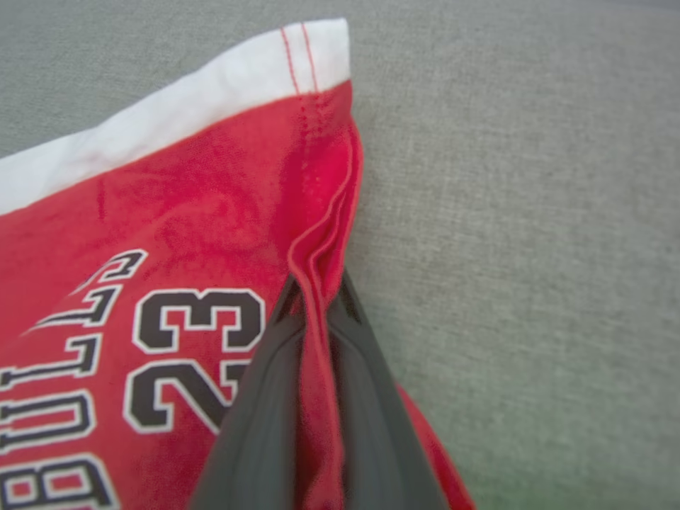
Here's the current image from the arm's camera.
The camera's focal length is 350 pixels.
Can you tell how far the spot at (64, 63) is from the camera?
15.3 centimetres

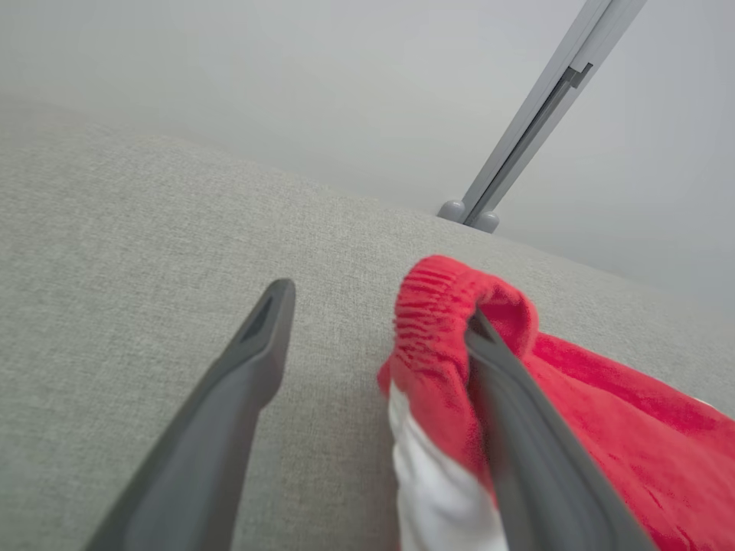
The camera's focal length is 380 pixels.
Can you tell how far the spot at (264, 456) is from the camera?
15.8 centimetres

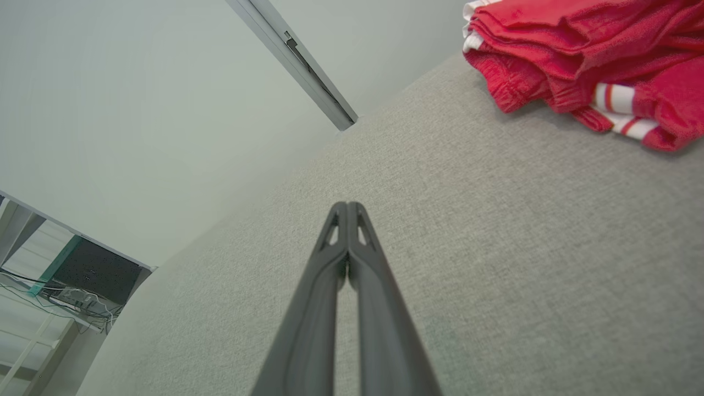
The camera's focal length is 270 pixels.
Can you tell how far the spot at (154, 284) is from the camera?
55.6 centimetres

